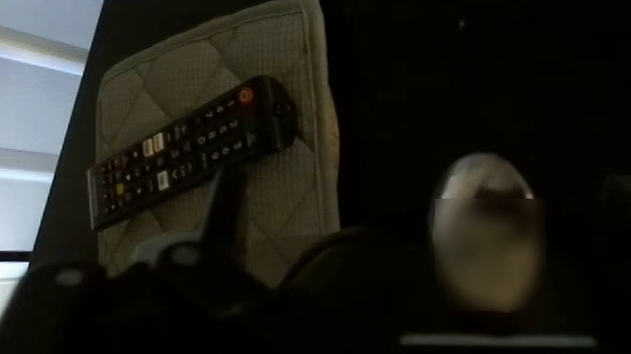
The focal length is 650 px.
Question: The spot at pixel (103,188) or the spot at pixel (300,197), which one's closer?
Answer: The spot at pixel (300,197)

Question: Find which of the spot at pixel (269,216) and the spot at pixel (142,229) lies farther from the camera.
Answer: The spot at pixel (142,229)

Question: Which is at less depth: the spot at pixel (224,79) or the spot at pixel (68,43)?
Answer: The spot at pixel (224,79)

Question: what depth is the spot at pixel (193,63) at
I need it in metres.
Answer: 0.407 metres

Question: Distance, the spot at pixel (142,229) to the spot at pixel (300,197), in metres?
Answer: 0.132 metres

